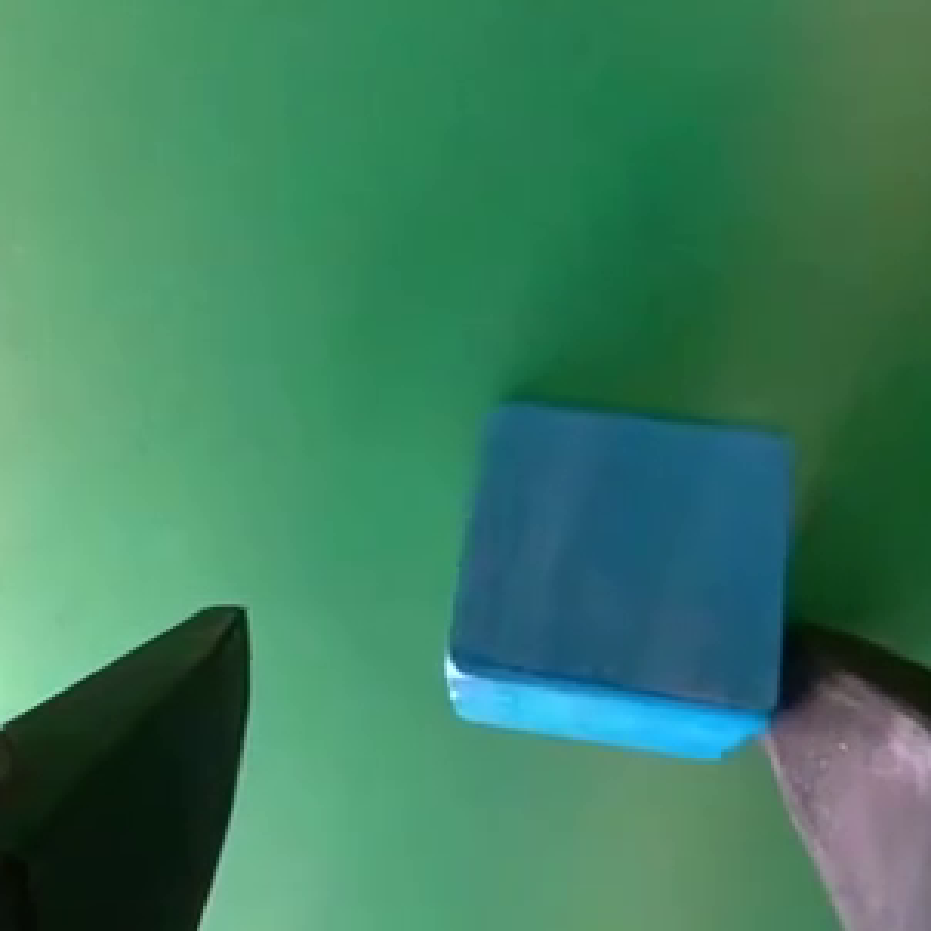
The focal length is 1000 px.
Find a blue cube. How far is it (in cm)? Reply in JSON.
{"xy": [615, 648], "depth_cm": 8.6}
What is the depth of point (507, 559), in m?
0.088
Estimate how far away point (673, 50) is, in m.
0.081
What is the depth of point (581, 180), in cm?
8.6
